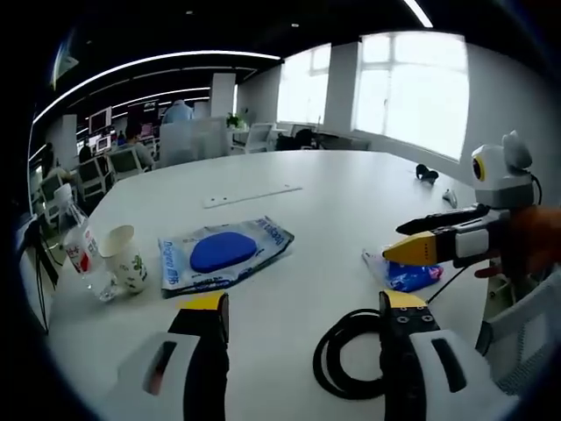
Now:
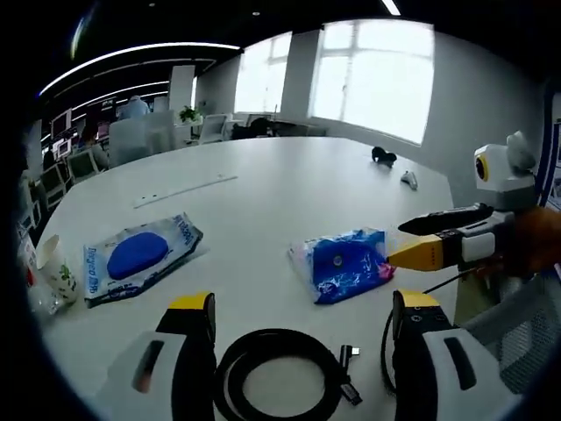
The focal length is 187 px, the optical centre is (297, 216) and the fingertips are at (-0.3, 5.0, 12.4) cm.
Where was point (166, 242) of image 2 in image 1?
[255, 242]
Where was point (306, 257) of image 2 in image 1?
[382, 260]
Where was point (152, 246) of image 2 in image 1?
[239, 244]
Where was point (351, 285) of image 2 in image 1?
[411, 283]
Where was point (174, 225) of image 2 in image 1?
[259, 228]
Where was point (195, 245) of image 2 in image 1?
[286, 246]
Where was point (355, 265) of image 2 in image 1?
[413, 267]
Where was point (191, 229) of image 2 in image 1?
[281, 232]
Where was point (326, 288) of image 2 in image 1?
[395, 284]
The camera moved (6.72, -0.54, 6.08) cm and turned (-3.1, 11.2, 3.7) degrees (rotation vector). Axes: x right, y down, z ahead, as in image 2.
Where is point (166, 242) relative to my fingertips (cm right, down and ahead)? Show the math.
Match in image 1: (255, 242)
Lens distortion: too large to triangulate
Estimated depth ~ 22.3 cm
Right of the camera ~ -19.3 cm
Down from the camera ~ 3.8 cm
From the fingertips = (right, down, depth) - fingertips = (-19.3, 3.8, 22.3) - (-0.3, 5.0, 12.4) = (-19.0, -1.2, 9.9) cm
Is that point where the fingertips would close? no
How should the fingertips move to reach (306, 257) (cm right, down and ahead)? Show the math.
Match in image 1: (382, 260)
Lens distortion: too large to triangulate
Estimated depth ~ 21.3 cm
Right of the camera = (x - centre x) * depth / focal length = (306 - 297) * 21.3 / 187 = 1.0 cm
Down from the camera = (y - centre y) * depth / focal length = (257 - 216) * 21.3 / 187 = 4.7 cm
From the fingertips = (right, down, depth) - fingertips = (1.0, 4.7, 21.3) - (-0.3, 5.0, 12.4) = (1.3, -0.3, 8.9) cm
Is that point where the fingertips would close? no
